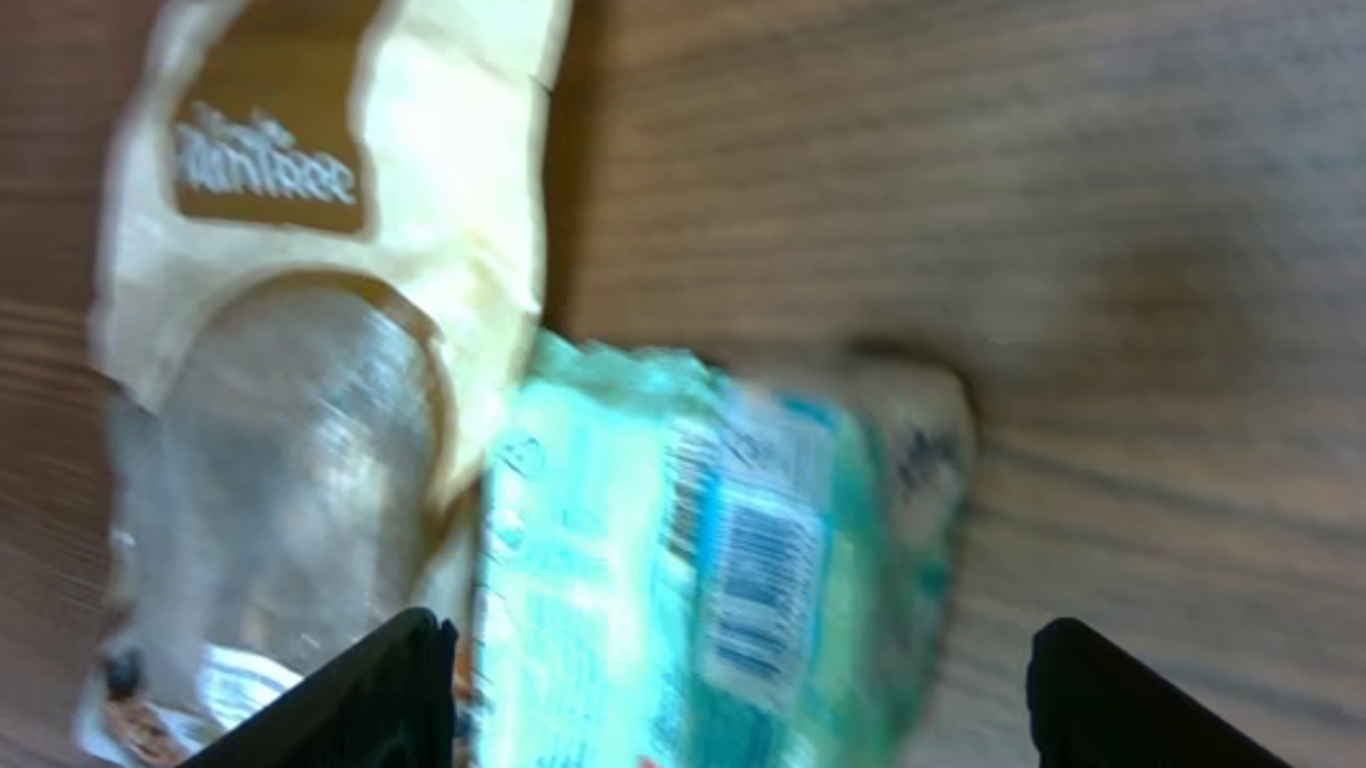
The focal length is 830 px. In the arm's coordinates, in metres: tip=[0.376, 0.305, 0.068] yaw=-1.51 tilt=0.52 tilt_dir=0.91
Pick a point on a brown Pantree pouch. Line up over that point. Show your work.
Brown Pantree pouch: at (315, 327)
Going straight down, the gripper lands at: (834, 584)
Gap right in the image: about -0.130 m
Gap up in the image: about 0.031 m
Image right, in the arm's axes = (cos(yaw), sin(yaw)) = (cos(-1.51), sin(-1.51)) = (0.061, -0.998)
Image up, in the arm's axes = (-sin(yaw), cos(yaw)) = (0.998, 0.061)
Move = gap right * image right + gap up * image up = -0.130 * (0.061, -0.998) + 0.031 * (0.998, 0.061) = (0.023, 0.132) m
Target = tip + move = (0.376, 0.305) + (0.023, 0.132) = (0.399, 0.437) m
Distance to move = sqrt(0.023^2 + 0.132^2) = 0.134 m
Lined up before moving (within 0.02 m)? 0.134 >= 0.02, so no
